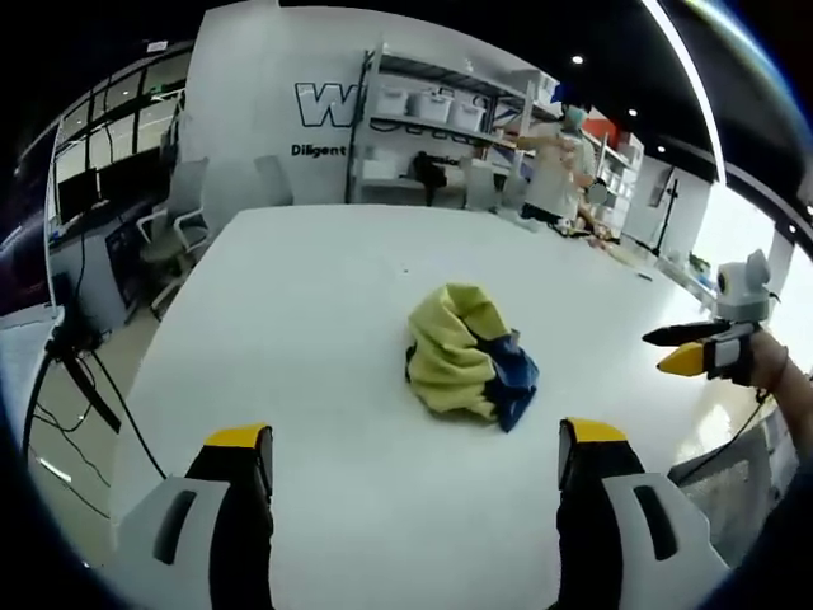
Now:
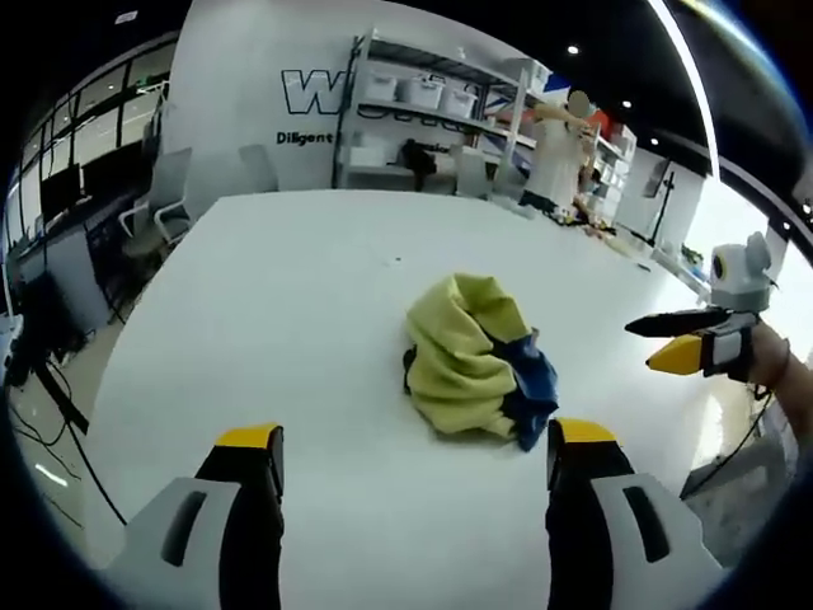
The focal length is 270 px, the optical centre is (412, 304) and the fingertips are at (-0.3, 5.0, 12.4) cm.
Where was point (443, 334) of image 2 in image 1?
[438, 332]
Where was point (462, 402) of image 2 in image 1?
[450, 386]
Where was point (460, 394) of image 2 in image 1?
[449, 380]
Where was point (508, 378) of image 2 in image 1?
[488, 367]
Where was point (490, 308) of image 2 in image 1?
[475, 311]
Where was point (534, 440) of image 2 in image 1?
[513, 422]
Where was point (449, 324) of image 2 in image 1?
[440, 324]
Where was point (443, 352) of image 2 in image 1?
[439, 348]
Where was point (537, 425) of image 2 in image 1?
[516, 409]
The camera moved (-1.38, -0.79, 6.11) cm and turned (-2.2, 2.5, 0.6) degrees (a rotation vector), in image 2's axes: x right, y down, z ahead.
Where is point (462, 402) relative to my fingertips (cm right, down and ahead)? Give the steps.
Match in image 1: (450, 386)
Lens distortion: small
Corrected for the turn = (450, 386) rotated by (2.2, -2.5, -0.6) degrees = (438, 374)
Disparity in y = 374 − 402 = -28 px
Pixels from centre = 374 − 304 = 70 px
Depth = (focal length × move down − pixels from centre × move ahead) ÷ disparity = (270 × (-0.79) − 70 × 6.11) ÷ (-28) = (-213.3 − 427.7) ÷ (-28) = -641 ÷ (-28) = 22.9 cm
Right of the camera ≈ 4.6 cm
Down from the camera ≈ 8.8 cm
From the fingertips = (right, down, depth) − fingertips = (4.6, 8.8, 22.9) − (-0.3, 5.0, 12.4) = (4.9, 3.8, 10.5) cm
If I closed now, would that point be between the fingertips? no
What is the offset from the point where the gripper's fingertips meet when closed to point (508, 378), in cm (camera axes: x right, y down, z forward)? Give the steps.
Match in image 1: (488, 367)
Lens distortion: small
Corrected for the turn = (488, 367) rotated by (2.2, -2.5, -0.6) degrees = (475, 355)
Disparity in x = 475 − 508 = -33 px
Pixels from centre = 475 − 412 = 63 px
Depth = (focal length × move right − pixels from centre × move ahead) ÷ disparity = (270 × (-1.38) − 63 × 6.11) ÷ (-33) = (-372.6 − 384.93) ÷ (-33) = -757.53 ÷ (-33) = 23.0 cm
Right of the camera ≈ 8.9 cm
Down from the camera ≈ 6.8 cm
From the fingertips = (right, down, depth) − fingertips = (8.9, 6.8, 23.0) − (-0.3, 5.0, 12.4) = (9.2, 1.8, 10.6) cm
If I closed now, would that point be between the fingertips? no
